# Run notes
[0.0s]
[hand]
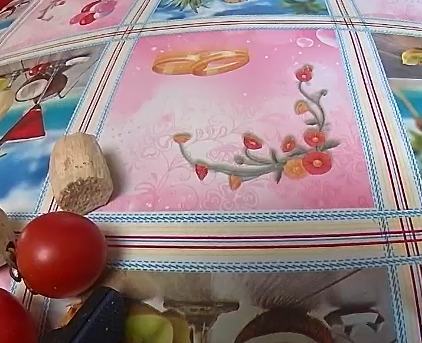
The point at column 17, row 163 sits 17 centimetres from the camera.
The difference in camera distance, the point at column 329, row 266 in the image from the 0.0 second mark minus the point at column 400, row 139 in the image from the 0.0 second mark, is -3 centimetres.
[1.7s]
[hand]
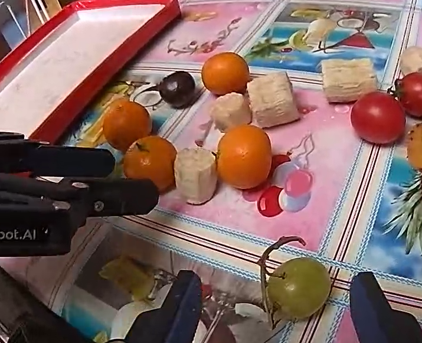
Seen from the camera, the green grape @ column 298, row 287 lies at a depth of 14 centimetres.
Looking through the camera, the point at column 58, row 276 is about 21 centimetres away.
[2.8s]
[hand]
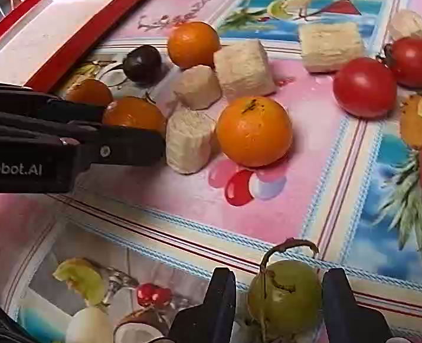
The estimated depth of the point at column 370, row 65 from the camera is 16 centimetres.
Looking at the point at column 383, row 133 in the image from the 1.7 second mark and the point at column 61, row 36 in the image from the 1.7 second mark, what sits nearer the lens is the point at column 383, row 133 in the image from the 1.7 second mark.
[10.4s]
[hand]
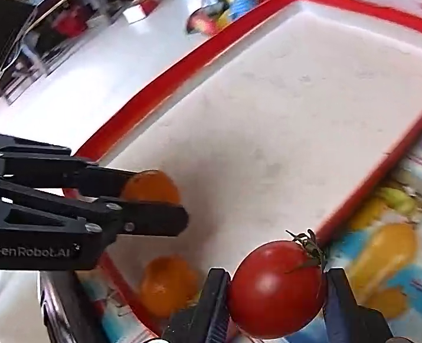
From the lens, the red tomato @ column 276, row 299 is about 10 centimetres away.
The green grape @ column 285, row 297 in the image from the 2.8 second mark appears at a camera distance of 11 centimetres.
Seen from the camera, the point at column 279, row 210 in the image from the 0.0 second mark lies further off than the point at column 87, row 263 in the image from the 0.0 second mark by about 2 centimetres.
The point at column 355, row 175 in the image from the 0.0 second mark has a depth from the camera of 14 centimetres.
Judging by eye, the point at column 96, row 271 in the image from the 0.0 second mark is 11 centimetres from the camera.
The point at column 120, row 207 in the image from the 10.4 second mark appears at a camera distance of 17 centimetres.
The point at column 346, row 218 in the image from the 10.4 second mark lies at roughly 20 centimetres from the camera.
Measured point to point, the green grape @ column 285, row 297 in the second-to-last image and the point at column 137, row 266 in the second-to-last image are 8 centimetres apart.
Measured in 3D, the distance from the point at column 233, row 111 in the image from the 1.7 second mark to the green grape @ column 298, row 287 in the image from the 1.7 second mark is 13 centimetres.
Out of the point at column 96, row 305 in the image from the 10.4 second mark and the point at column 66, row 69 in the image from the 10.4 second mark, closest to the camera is the point at column 96, row 305 in the image from the 10.4 second mark.
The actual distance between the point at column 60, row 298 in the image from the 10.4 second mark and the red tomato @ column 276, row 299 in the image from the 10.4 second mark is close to 21 centimetres.
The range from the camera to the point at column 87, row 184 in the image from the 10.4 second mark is 21 centimetres.
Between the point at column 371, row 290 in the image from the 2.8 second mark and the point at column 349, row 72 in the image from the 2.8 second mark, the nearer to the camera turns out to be the point at column 371, row 290 in the image from the 2.8 second mark.
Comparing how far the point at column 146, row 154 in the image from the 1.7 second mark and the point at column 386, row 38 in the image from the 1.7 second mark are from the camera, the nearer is the point at column 146, row 154 in the image from the 1.7 second mark.
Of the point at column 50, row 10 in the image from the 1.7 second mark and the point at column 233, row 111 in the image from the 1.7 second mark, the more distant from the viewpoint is the point at column 50, row 10 in the image from the 1.7 second mark.
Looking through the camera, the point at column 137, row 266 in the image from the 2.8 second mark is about 16 centimetres away.
